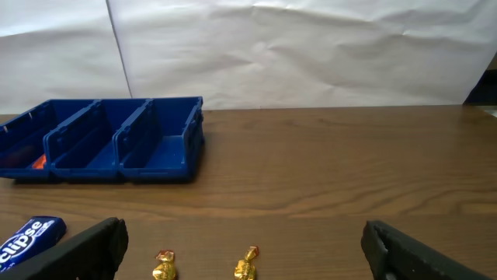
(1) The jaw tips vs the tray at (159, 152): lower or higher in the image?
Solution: lower
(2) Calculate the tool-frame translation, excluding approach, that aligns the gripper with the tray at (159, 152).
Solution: 16.3 centimeters left; 15.7 centimeters down
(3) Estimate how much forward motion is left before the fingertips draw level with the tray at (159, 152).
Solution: about 31.7 centimeters
